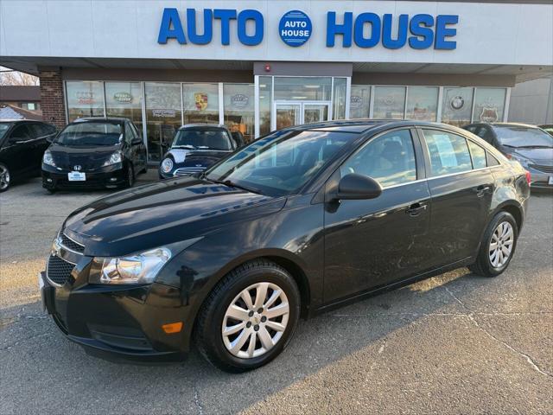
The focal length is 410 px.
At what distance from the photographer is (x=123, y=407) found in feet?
7.71

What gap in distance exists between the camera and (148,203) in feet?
9.72

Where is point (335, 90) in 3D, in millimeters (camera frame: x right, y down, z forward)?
(1863, -3685, 12914)

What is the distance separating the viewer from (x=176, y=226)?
2471 mm

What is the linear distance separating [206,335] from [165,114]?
13.2 m

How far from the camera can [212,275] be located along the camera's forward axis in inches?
93.3

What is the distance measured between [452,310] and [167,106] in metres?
13.0

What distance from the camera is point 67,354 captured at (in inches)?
113

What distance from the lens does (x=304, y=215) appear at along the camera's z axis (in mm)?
2764

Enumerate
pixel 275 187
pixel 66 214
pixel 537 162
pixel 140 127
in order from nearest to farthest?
pixel 275 187 → pixel 66 214 → pixel 537 162 → pixel 140 127

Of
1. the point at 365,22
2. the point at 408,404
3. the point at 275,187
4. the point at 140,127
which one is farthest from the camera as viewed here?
the point at 140,127

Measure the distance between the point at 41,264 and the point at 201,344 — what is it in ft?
9.90

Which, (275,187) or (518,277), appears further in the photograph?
(518,277)

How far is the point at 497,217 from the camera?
410 cm

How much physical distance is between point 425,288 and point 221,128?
7.15m

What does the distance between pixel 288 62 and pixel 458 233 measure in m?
10.1

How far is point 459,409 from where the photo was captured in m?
2.37

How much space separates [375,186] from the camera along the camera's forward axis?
281cm

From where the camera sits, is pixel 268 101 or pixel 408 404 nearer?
pixel 408 404

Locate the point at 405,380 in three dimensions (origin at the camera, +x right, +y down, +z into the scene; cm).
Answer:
(83, 111, 262)

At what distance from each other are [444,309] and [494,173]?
1507 millimetres

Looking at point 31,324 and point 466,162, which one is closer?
point 31,324

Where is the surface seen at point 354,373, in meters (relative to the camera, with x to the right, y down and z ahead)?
(0.52, 1.09, 2.70)
